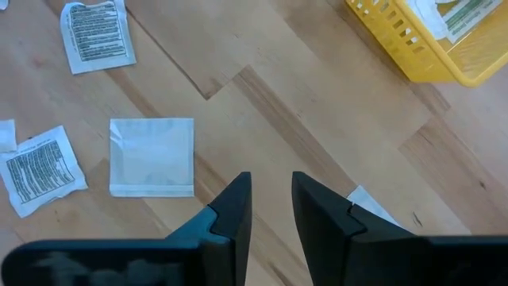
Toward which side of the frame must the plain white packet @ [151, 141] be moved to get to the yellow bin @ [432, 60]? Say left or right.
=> right
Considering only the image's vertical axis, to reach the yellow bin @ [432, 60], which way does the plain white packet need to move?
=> up
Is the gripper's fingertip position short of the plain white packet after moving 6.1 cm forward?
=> yes
